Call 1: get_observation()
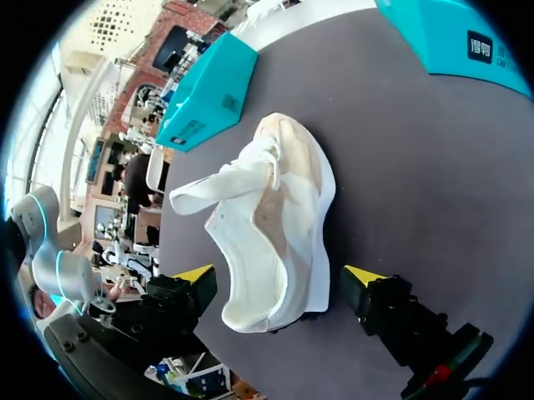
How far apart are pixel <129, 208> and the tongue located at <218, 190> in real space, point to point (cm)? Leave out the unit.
261.0
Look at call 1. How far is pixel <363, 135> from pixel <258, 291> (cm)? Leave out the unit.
23.0
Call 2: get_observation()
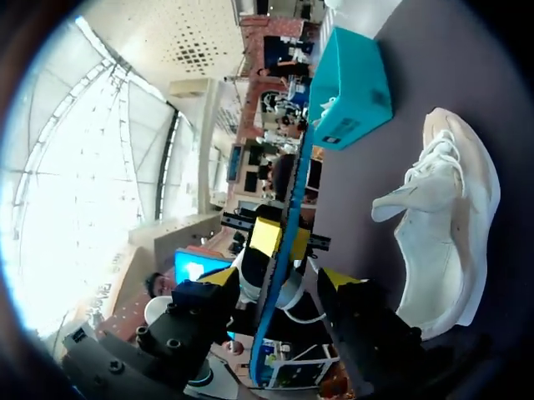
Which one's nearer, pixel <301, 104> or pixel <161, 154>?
pixel <301, 104>
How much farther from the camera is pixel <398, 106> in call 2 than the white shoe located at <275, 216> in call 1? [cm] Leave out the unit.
13.1
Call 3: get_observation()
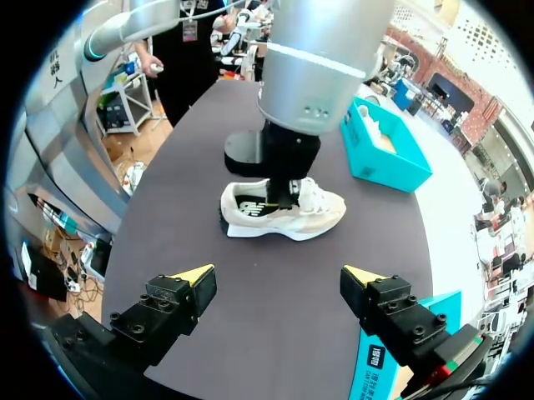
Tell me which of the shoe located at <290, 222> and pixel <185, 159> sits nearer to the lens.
shoe located at <290, 222>
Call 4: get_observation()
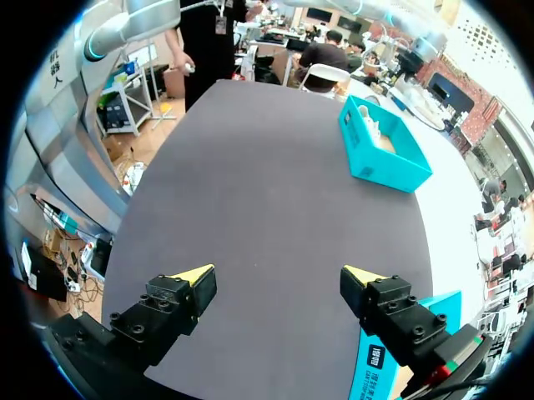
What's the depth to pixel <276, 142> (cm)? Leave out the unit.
55.0
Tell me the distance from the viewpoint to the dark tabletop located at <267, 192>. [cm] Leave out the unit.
44.9
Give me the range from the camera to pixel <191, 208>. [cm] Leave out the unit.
39.0
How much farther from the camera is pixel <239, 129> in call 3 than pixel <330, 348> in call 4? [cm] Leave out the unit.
27.6
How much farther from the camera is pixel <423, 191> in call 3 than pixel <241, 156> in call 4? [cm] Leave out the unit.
10.5
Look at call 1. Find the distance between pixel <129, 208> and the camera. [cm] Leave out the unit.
177.2
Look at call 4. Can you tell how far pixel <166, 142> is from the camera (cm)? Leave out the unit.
48.1
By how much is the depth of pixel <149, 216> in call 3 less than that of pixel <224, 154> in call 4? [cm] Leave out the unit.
13.4
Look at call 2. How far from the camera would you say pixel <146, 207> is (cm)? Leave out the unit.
581.0
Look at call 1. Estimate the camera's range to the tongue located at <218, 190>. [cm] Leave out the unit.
11.9
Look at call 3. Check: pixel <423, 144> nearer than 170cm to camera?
No
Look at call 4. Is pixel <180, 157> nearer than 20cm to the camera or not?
No
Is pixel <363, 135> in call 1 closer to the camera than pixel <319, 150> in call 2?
Yes
